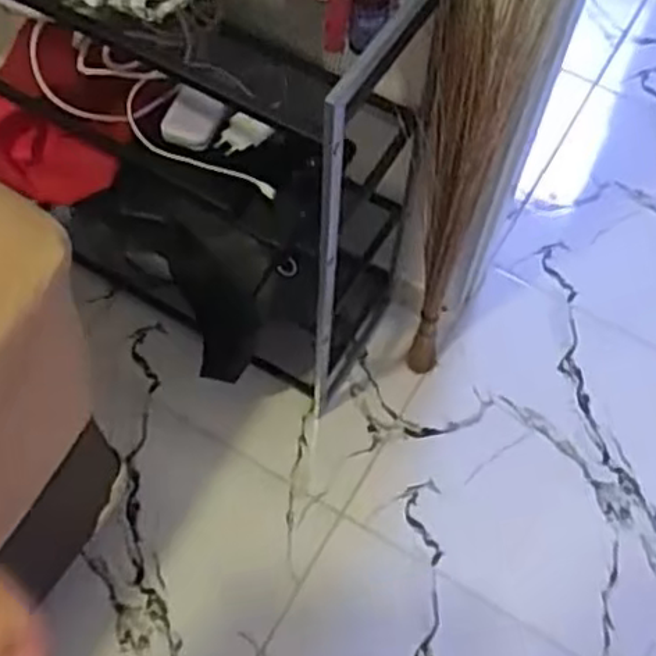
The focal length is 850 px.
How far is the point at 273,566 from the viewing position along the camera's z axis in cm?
123.2

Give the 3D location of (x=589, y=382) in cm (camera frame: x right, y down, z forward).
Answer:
(42.1, 8.4, 136.6)

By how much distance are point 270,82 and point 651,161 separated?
85.0 cm

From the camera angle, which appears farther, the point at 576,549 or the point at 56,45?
the point at 576,549

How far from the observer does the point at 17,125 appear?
1062mm

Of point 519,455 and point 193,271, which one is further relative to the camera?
point 519,455

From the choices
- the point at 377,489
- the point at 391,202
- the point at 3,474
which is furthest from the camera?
the point at 377,489

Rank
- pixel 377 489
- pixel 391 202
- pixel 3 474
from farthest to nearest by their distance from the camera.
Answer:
pixel 377 489 → pixel 391 202 → pixel 3 474

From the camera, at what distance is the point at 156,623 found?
119.8 centimetres

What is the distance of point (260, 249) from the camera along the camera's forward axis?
3.496ft

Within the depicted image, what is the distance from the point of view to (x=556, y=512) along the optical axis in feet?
4.158

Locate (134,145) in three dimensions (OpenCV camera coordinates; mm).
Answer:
(-232, -222, 1009)

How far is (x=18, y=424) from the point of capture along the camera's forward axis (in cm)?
91.4

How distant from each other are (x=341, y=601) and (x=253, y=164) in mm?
621

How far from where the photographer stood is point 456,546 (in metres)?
1.252

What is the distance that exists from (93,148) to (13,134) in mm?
115

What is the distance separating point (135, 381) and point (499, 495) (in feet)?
1.899

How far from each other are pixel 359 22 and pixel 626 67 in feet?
3.596

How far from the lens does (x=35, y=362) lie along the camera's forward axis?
876mm

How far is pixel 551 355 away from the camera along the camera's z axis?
1.376 m

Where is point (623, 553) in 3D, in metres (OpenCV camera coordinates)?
(0.426, 0.320, 1.248)

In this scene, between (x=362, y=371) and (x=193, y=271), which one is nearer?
(x=193, y=271)

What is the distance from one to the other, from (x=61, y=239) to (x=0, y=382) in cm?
19.1
